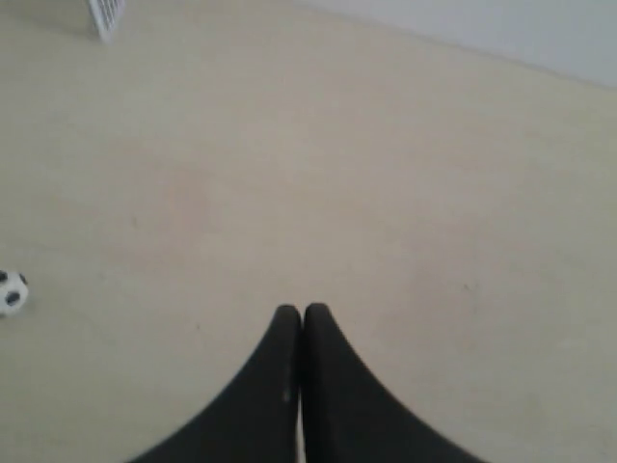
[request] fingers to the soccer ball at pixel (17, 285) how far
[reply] Roughly 0.319 m.
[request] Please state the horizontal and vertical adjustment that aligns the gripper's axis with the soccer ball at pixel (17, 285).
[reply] Left by 0.212 m, down by 0.103 m.
